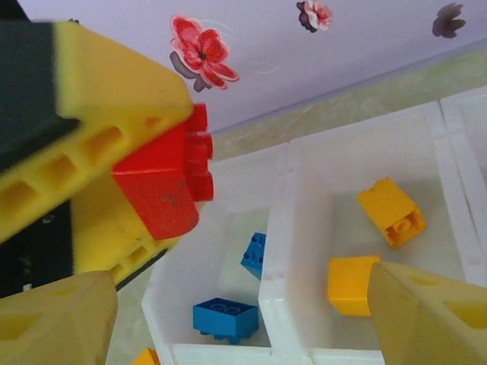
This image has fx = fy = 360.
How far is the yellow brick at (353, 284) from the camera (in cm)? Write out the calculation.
Physical size ≈ 4.1 cm
Edge pixels: (351, 314), (355, 257)
Size in pixels = √((355 − 351)² + (314 − 257)²) = 57 px
Depth = focal length × physical size / size in pixels = 360 × 4.1 / 57 = 25.9 cm
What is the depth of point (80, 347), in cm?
7.5
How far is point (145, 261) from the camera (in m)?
0.145
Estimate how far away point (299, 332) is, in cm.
23.1
